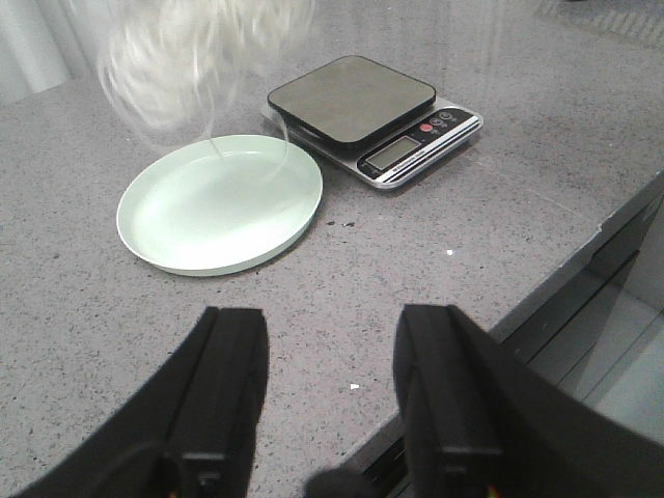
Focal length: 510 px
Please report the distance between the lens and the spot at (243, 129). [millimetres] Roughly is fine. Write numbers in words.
five hundred sixty-six millimetres
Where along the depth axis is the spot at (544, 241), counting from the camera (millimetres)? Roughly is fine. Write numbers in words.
four hundred five millimetres
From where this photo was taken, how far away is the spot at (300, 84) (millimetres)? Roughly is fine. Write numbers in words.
five hundred fifty millimetres
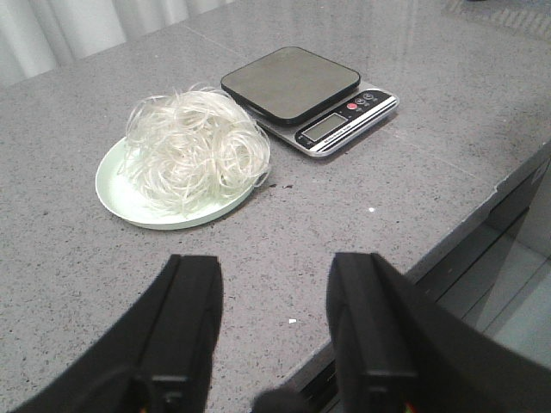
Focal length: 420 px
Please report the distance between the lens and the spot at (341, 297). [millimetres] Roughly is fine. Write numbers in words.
ninety-nine millimetres
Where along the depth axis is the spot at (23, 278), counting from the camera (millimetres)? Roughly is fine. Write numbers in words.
three hundred eighty-five millimetres
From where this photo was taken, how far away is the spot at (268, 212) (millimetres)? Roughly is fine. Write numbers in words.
four hundred fourteen millimetres
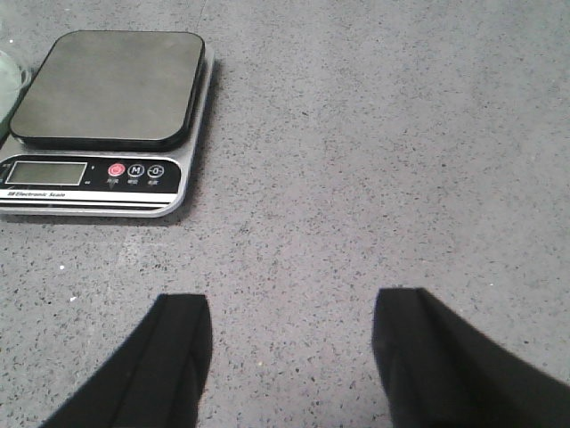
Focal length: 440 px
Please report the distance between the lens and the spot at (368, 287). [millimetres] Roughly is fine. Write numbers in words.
two hundred ninety-four millimetres
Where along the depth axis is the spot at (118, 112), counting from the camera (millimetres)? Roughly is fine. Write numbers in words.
three hundred forty-five millimetres
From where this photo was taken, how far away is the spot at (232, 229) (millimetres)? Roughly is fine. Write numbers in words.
three hundred twenty-two millimetres
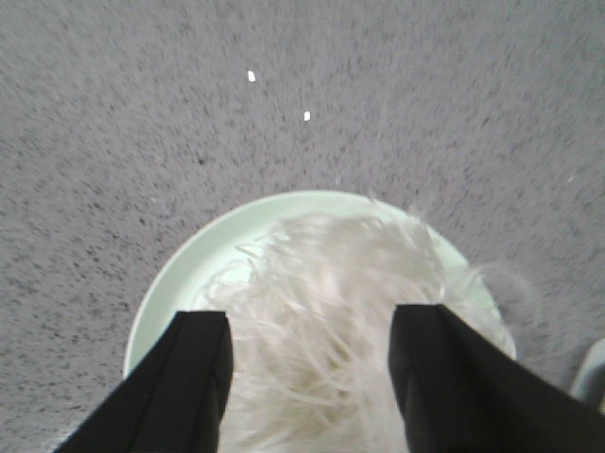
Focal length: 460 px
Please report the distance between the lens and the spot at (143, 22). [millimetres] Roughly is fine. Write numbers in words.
three hundred eighty-one millimetres
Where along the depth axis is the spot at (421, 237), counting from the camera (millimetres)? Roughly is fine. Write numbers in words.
two hundred fifty-seven millimetres
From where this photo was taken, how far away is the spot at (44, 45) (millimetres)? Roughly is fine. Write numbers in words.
three hundred sixty-six millimetres
